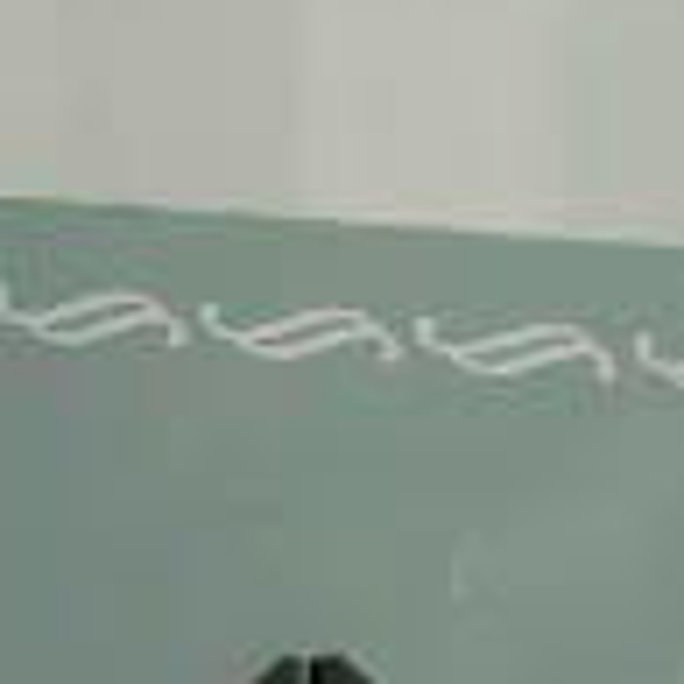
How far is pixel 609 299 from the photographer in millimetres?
289

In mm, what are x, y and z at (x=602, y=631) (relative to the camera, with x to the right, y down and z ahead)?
(49, 54, 301)

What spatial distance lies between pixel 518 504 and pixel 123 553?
0.242 ft

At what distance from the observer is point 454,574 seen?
0.984 ft

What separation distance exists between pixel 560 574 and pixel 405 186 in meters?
0.078

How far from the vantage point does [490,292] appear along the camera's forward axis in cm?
28.9

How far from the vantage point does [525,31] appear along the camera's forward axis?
10.92 inches

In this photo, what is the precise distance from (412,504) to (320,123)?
0.072m

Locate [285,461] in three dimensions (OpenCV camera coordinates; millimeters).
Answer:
(-10, 22, 296)

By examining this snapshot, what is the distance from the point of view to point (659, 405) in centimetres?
29.3

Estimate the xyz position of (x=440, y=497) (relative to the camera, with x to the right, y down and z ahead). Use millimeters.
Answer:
(18, 29, 297)

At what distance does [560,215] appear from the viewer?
0.285 m

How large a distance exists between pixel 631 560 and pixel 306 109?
102 millimetres

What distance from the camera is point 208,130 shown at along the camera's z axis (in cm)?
28.2

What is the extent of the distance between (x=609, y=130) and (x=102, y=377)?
0.100m

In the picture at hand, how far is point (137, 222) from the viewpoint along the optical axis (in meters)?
0.286

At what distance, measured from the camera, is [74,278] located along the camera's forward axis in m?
0.289
